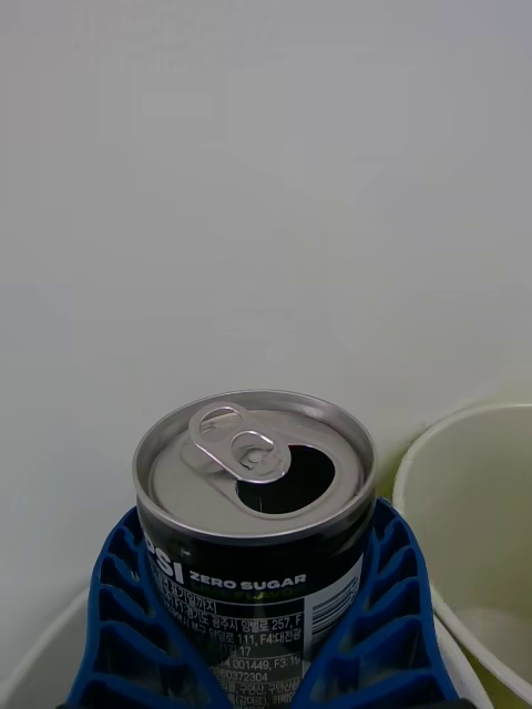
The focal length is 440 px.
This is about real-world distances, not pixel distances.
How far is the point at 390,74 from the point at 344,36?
0.03 metres

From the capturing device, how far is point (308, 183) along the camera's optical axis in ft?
0.68

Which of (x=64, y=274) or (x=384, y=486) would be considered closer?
(x=64, y=274)

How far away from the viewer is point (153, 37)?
16.6 centimetres

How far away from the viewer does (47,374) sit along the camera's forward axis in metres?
0.19

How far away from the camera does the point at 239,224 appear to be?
0.20 m

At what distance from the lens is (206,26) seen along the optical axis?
17.1 centimetres

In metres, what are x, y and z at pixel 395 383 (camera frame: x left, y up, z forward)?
(-0.082, -0.017, 0.274)

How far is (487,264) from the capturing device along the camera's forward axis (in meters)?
0.27

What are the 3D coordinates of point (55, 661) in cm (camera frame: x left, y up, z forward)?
(10.3, -15.1, 21.3)

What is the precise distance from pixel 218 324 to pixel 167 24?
12.3 centimetres

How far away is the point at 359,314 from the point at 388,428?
87 millimetres

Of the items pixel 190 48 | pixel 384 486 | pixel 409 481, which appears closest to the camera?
pixel 190 48

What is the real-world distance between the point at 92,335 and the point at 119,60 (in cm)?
10.9

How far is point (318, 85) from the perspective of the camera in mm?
195

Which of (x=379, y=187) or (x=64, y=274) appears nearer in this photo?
(x=64, y=274)

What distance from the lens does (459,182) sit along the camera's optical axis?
0.786 feet
